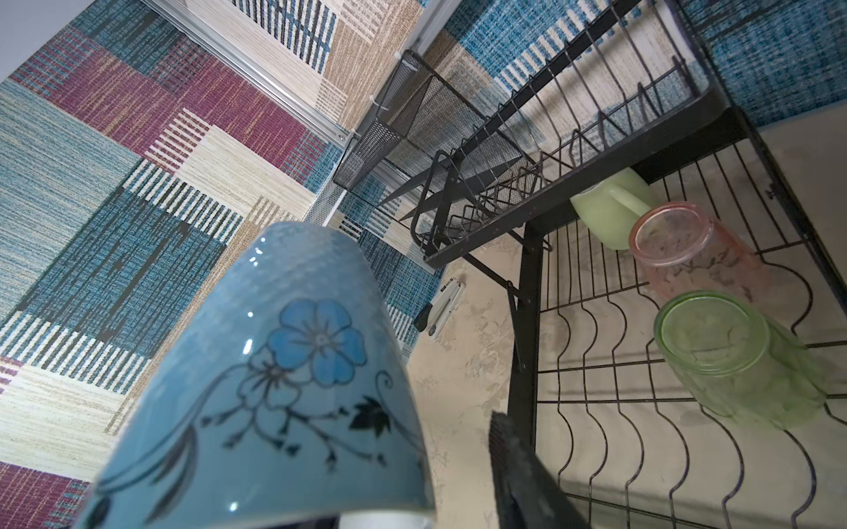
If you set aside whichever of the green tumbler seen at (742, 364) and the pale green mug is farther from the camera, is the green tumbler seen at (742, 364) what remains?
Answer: yes
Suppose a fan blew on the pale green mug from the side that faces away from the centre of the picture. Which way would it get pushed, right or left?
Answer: left
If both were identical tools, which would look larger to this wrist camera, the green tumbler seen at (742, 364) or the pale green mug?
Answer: the green tumbler
